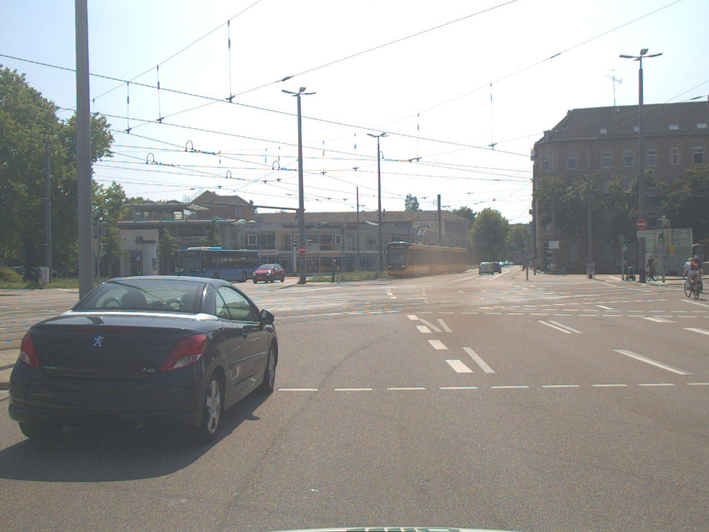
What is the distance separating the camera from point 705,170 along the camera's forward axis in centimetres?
7489

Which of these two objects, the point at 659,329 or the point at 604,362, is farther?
the point at 659,329

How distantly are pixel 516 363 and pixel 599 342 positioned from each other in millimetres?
4037

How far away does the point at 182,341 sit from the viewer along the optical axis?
18.6 feet

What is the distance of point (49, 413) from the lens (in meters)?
5.57

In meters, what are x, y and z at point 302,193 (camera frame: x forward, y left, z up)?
(53.54, 3.85, 5.12)

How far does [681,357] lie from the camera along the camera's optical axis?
12.6 m

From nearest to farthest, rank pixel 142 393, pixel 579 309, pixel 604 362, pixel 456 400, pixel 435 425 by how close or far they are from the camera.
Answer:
pixel 142 393 → pixel 435 425 → pixel 456 400 → pixel 604 362 → pixel 579 309

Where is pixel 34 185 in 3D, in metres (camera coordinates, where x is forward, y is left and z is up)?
(62.79, 27.91, 6.70)

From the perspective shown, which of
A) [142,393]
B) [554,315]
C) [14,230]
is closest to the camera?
[142,393]

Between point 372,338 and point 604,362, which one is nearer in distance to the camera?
point 604,362

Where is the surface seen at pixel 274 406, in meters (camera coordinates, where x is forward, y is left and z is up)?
(7.97, 0.88, -1.49)

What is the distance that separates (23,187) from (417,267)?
121 ft

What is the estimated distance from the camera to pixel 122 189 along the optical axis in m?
78.5

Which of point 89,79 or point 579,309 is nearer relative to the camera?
point 89,79

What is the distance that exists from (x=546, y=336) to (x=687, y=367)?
15.1 ft

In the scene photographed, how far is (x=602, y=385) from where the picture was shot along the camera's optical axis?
9.54 metres

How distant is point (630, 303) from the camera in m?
26.1

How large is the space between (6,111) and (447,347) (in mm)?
66245

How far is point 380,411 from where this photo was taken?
778 cm

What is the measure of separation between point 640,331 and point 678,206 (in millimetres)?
65538

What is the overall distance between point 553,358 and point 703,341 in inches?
192

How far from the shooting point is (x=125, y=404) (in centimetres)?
546
